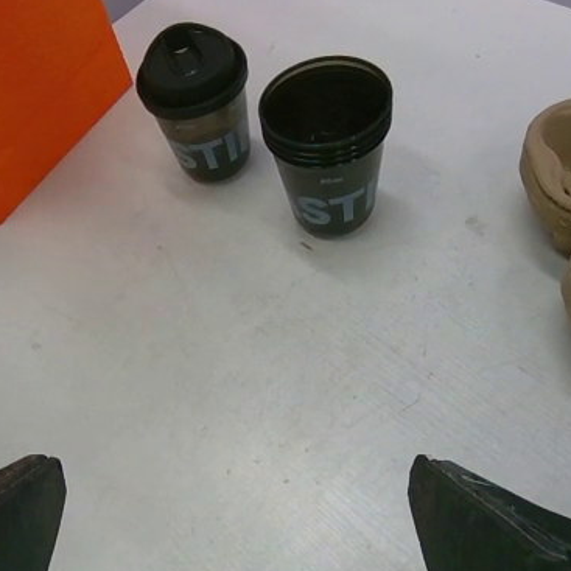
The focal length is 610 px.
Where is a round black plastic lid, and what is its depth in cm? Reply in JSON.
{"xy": [195, 70], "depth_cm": 45.5}
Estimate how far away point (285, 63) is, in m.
0.60
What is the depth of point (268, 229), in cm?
50.5
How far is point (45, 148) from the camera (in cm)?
57.2
